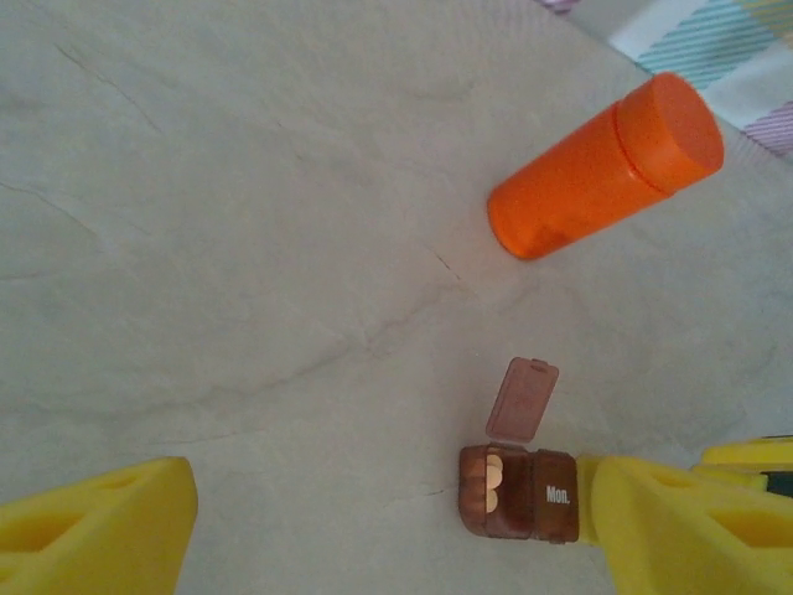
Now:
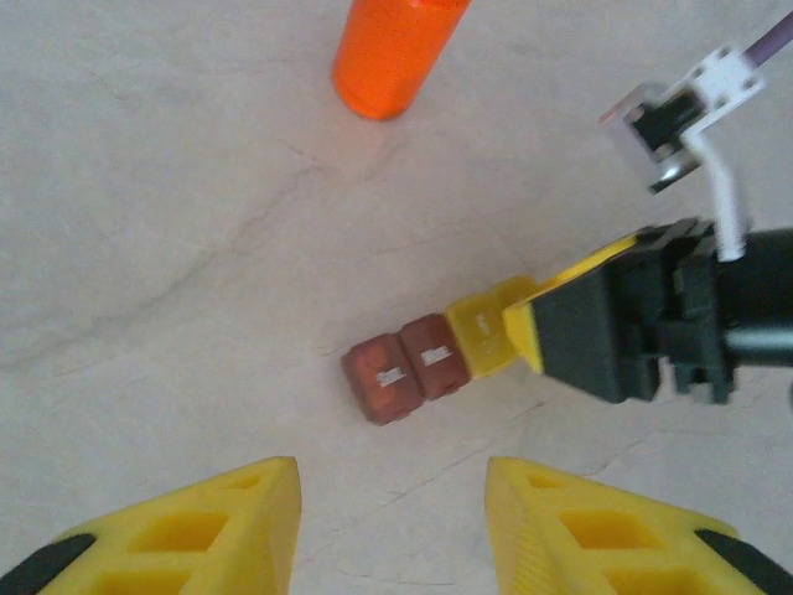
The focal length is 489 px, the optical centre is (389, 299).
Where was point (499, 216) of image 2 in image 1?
[603, 384]
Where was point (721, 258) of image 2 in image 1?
out of view
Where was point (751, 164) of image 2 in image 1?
out of view
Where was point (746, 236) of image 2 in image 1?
out of view
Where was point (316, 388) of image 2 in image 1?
[416, 531]
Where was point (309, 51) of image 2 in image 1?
[471, 172]
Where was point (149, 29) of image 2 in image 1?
[341, 103]
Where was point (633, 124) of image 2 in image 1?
moved
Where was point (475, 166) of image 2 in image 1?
[589, 328]
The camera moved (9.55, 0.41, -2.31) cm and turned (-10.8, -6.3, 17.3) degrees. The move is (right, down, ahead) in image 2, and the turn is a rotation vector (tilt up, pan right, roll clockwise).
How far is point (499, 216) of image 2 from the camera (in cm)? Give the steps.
Same point in image 1: (603, 384)
Lens distortion: small
With the camera's turn undone = (603, 384) rotated by (10.8, 6.3, -17.3) degrees = (672, 215)
Parallax in x = 672 - 499 = 173 px
Pixels from centre = 672 - 389 = 283 px
Depth = (focal length * move right - pixels from centre * move ahead) / parallax = (489 * 9.55 - 283 * (-2.31)) / 173 = (4669.95 - (-653.73)) / 173 = 5323.68 / 173 = 30.8 cm
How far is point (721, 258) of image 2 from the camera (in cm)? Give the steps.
Same point in image 1: out of view, so can't triangulate
Estimated depth: about 18.4 cm
